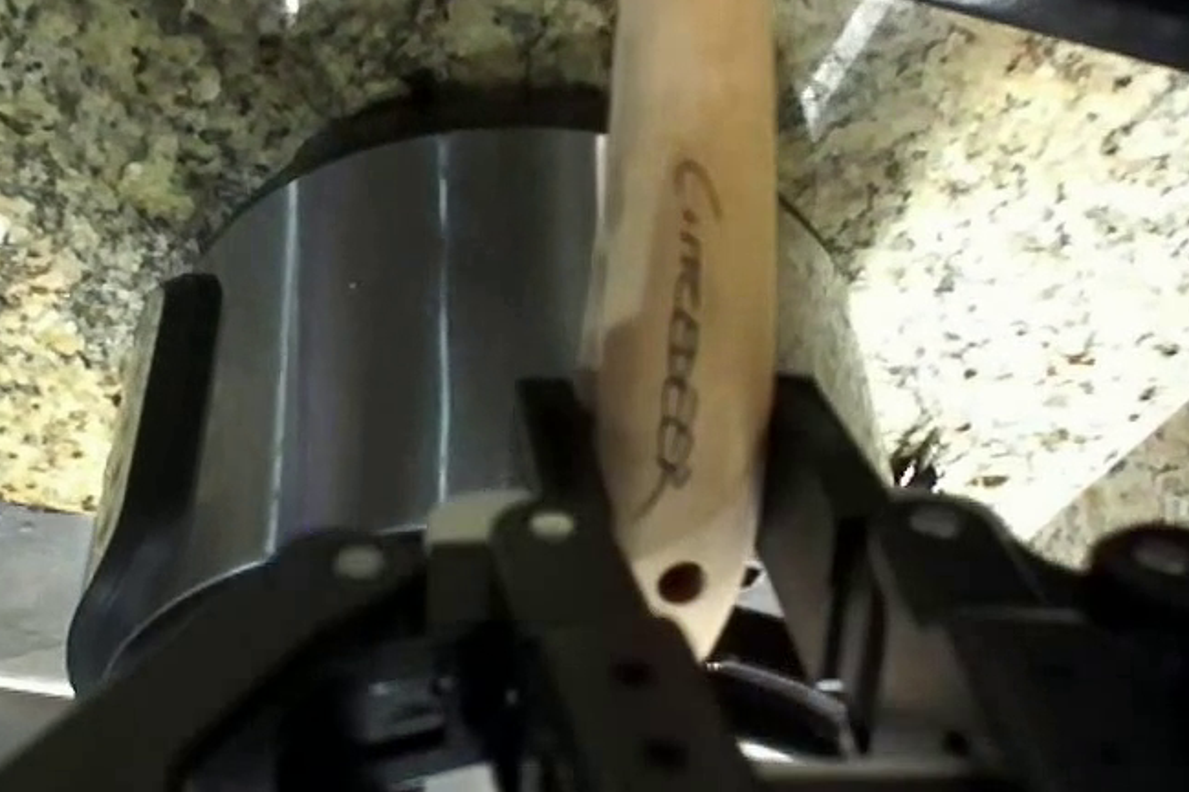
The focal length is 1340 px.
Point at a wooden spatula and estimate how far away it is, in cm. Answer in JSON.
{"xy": [684, 283], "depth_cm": 15.9}
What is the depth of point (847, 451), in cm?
14.7
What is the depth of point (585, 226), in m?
0.370
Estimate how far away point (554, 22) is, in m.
0.413
